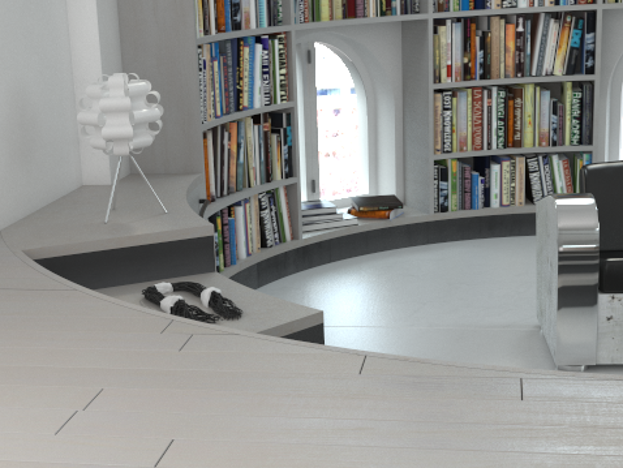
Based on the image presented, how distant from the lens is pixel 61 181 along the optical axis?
4.75m

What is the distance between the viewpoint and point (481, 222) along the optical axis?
265 inches

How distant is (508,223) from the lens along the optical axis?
22.1ft

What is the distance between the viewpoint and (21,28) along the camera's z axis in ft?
14.3

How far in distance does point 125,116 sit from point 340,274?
2.20 m

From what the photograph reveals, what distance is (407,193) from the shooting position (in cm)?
687

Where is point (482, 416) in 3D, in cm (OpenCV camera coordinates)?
(33, 36, 227)

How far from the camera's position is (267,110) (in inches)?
228

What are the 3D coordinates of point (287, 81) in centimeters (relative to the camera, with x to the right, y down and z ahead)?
(-13, -77, 594)

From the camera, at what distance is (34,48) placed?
4484mm

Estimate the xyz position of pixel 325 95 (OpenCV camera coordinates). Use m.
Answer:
(0.30, -3.16, 26.83)

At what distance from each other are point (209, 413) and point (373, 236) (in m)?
4.20

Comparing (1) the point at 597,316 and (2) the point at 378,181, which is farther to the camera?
(2) the point at 378,181

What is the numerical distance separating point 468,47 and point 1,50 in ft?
10.1

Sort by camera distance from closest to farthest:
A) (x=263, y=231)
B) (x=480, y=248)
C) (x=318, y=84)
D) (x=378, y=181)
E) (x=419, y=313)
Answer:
1. (x=419, y=313)
2. (x=263, y=231)
3. (x=480, y=248)
4. (x=378, y=181)
5. (x=318, y=84)

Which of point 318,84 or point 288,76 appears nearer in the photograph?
point 288,76

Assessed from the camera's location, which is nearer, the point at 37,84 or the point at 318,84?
the point at 37,84

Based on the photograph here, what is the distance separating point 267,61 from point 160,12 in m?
0.85

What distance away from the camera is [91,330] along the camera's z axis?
2.91 metres

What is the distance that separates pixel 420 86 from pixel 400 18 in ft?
1.42

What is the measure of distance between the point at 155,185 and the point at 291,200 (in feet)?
4.30

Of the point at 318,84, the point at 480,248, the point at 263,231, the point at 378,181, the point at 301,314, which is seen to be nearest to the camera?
the point at 301,314

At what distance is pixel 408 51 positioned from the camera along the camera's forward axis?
6657 mm
